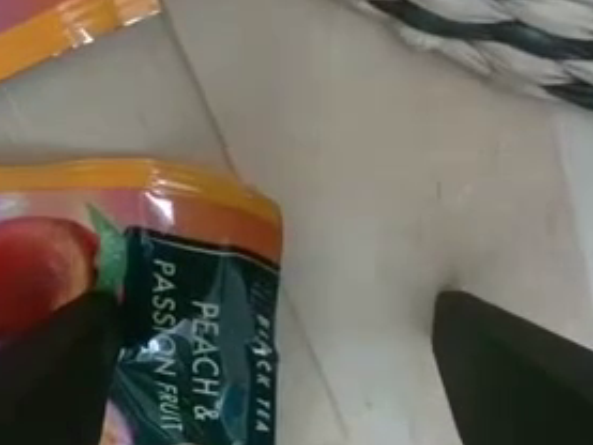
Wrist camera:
- point 108,182 distance from viewpoint: 9 cm
- measured depth of point 514,54: 8 cm
- shallower of point 219,354 and point 11,441: point 11,441
- measured depth of point 559,418: 8 cm
- distance from camera to point 397,182: 9 cm
